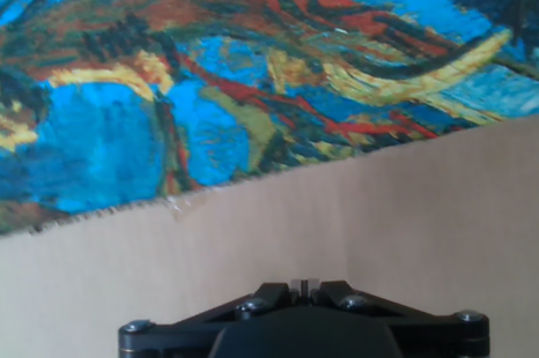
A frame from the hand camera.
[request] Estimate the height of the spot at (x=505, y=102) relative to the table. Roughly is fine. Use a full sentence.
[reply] Relative to the table, the height of the spot at (x=505, y=102) is 0 centimeters.
